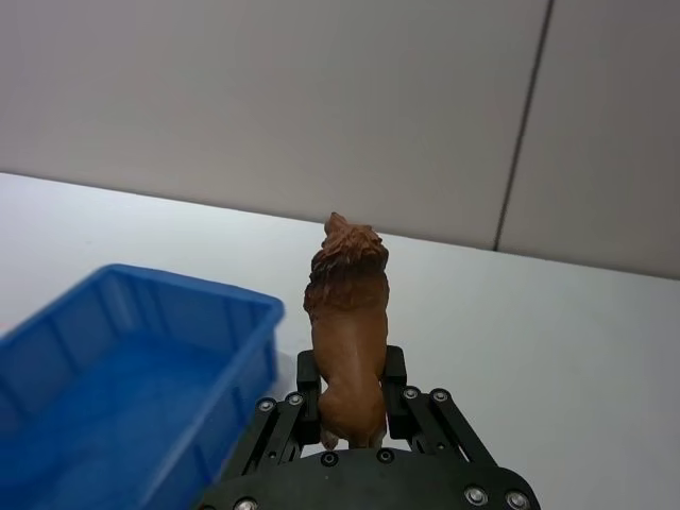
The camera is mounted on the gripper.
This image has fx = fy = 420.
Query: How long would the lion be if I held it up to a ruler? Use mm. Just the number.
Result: 78
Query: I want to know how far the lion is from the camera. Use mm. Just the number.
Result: 156
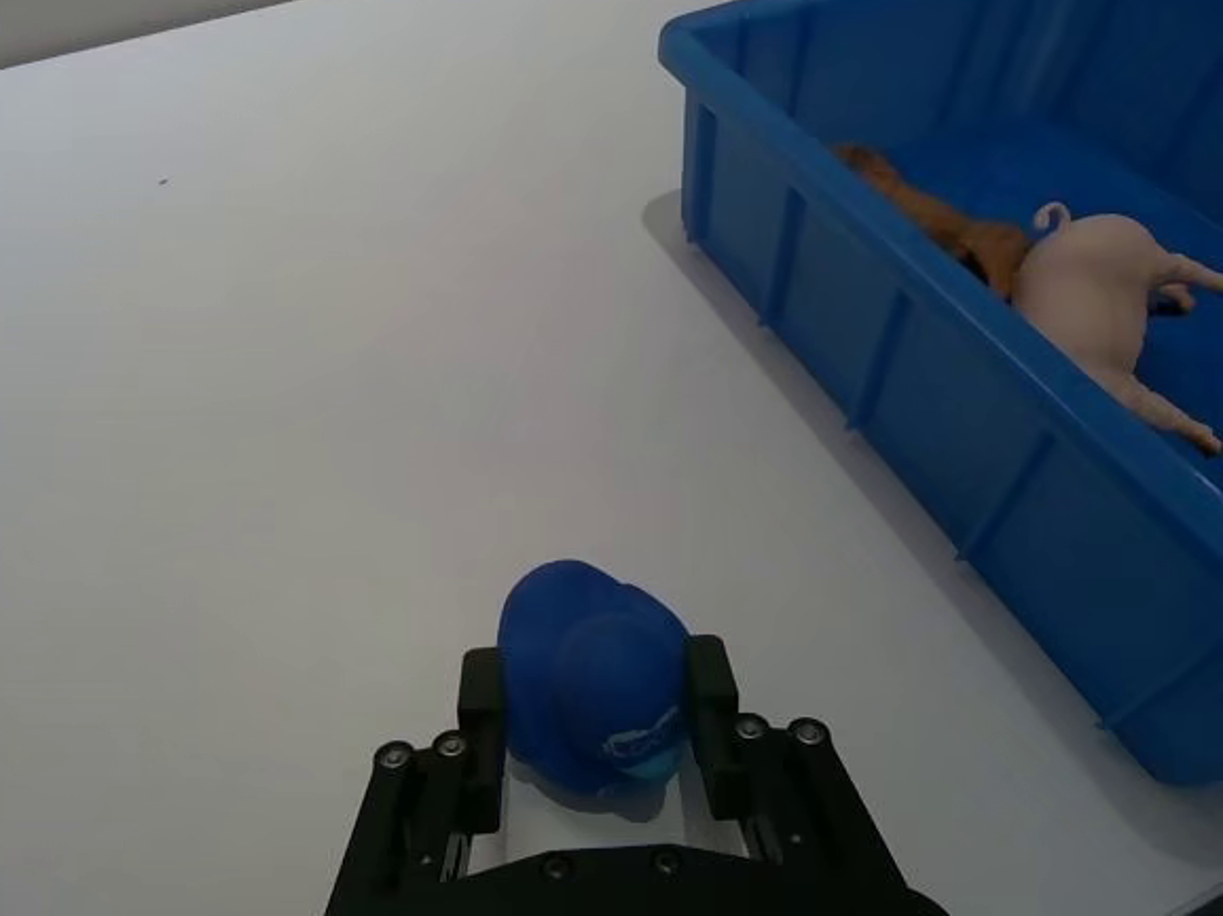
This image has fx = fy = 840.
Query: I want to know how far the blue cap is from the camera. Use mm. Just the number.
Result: 148
